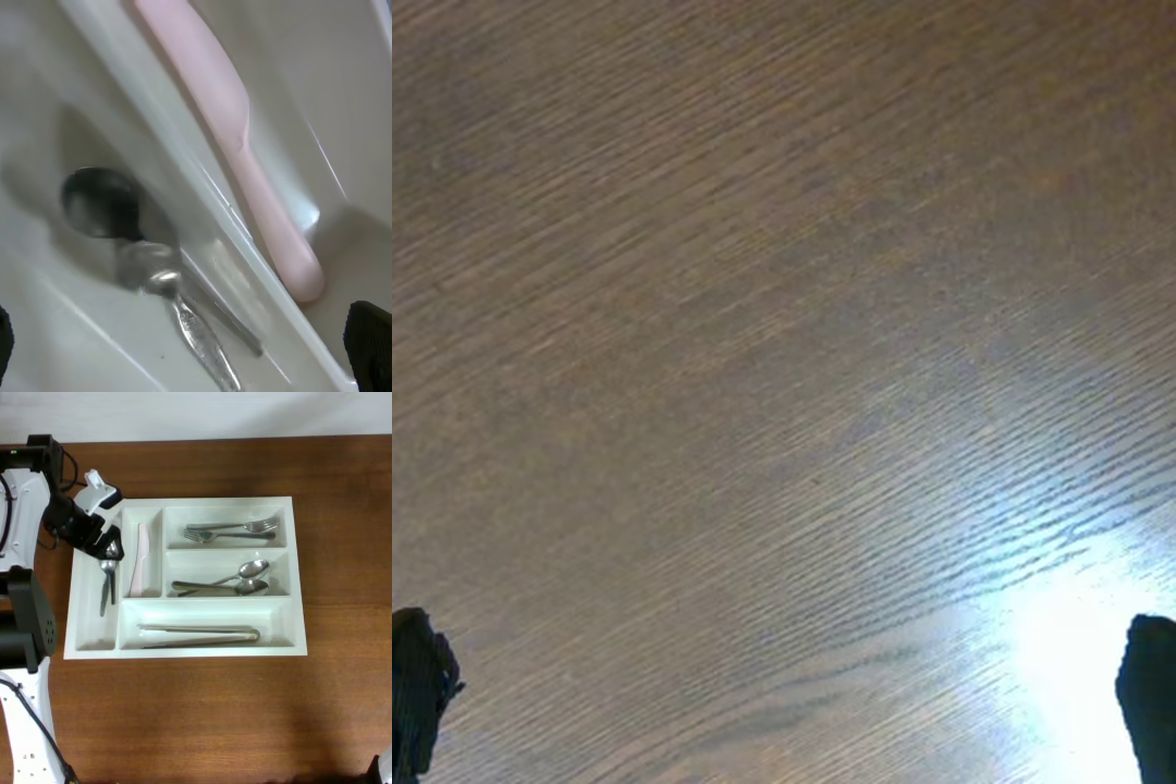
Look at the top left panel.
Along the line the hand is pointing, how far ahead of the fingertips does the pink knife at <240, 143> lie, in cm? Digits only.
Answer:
8.2
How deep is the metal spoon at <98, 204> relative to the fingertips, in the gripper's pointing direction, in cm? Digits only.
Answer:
5.6
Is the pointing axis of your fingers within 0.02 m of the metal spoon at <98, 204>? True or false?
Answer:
False.
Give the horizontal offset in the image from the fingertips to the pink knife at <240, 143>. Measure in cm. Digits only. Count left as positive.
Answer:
-2.7
